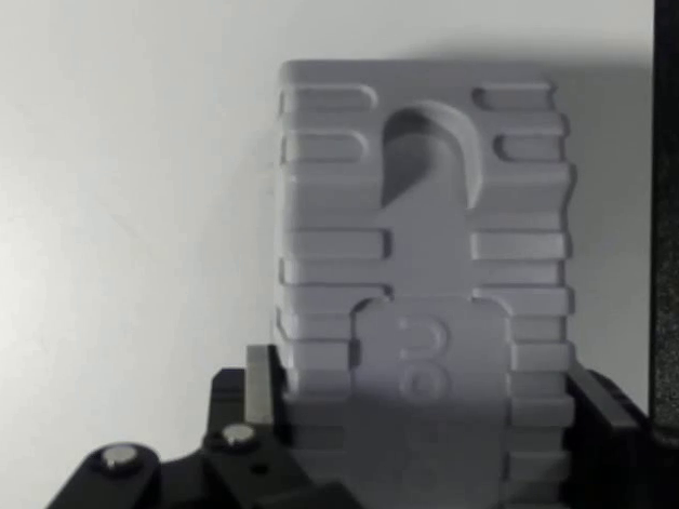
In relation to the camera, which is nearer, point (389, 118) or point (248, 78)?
point (389, 118)

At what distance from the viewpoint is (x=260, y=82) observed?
7.57 inches

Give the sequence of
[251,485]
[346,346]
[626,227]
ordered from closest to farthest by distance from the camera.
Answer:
[251,485]
[346,346]
[626,227]

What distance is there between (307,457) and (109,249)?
92 mm

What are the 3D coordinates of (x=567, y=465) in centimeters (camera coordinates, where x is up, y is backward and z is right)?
(-4.0, -14.4, 4.3)

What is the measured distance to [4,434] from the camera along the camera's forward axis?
0.206 metres

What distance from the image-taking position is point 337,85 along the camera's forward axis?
14.5 cm

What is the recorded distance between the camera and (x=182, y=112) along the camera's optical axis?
19.5 centimetres

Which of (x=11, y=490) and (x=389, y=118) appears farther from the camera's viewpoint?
(x=11, y=490)

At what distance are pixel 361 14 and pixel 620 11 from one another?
6.0cm

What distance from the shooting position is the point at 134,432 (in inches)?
8.00

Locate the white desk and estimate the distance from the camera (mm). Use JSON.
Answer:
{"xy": [101, 239], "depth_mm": 199}

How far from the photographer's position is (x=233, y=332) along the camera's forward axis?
19.9 centimetres

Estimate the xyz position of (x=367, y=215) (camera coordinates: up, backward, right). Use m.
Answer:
(0.007, -0.141, 0.005)

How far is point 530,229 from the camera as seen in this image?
0.474 feet

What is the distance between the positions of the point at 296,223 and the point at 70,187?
0.090 metres

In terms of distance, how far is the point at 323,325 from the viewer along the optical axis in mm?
139

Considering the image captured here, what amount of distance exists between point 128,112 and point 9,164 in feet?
0.124
